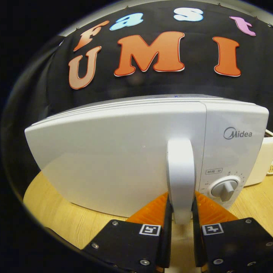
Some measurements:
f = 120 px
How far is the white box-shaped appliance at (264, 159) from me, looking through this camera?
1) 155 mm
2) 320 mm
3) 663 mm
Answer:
1
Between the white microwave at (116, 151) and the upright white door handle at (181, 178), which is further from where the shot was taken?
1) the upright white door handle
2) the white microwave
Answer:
2
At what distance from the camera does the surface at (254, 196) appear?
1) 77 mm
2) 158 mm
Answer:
2
